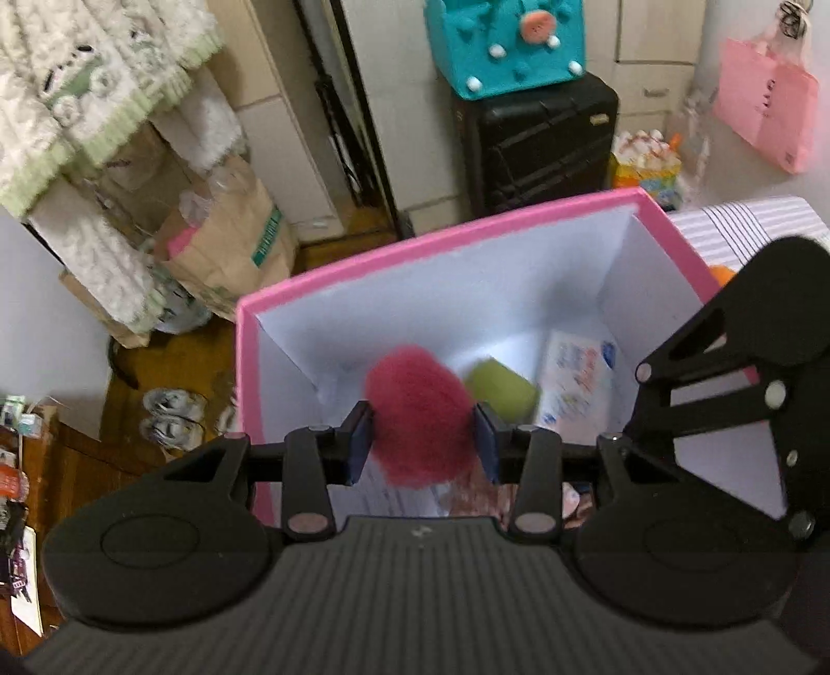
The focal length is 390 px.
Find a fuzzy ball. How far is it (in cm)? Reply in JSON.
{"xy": [418, 416], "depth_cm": 13.9}
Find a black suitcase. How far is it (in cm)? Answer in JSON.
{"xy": [540, 146], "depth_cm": 72.8}
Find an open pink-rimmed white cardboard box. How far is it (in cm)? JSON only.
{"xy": [363, 260], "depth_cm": 16.5}
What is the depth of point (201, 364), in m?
1.081
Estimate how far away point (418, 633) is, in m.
0.035
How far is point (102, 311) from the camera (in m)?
0.833
